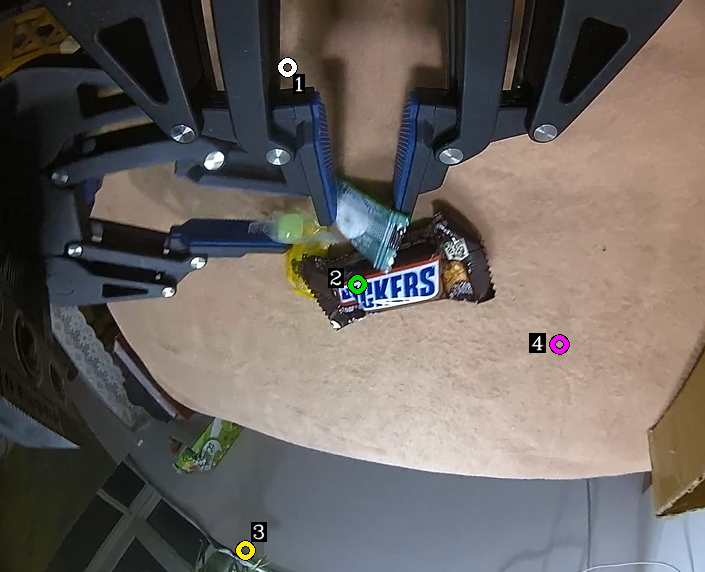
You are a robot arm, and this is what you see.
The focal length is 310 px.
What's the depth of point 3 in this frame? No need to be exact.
514 millimeters or so.
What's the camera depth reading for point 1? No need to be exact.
107 millimeters.
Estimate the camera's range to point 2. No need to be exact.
133 millimeters from the camera.
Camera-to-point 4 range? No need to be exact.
Approximately 126 millimeters.
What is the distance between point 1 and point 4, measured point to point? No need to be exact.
177 millimeters
